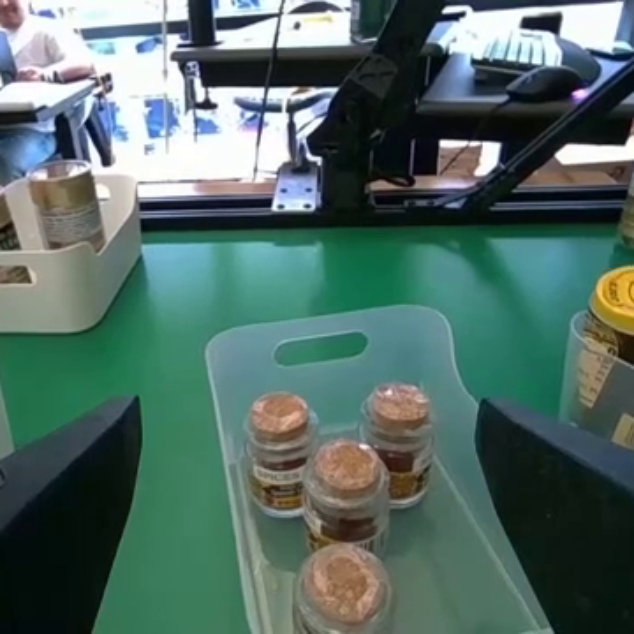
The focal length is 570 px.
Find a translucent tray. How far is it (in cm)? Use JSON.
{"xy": [460, 589], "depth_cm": 27.4}
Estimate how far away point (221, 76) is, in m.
1.034
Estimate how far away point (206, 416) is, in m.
0.394
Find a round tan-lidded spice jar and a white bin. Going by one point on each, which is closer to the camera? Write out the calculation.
Round tan-lidded spice jar: pixel (280, 416), depth ≈ 28.6 cm
White bin: pixel (57, 305), depth ≈ 47.0 cm
Depths: 28.6 < 47.0
Closer: round tan-lidded spice jar
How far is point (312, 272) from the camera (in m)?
0.562
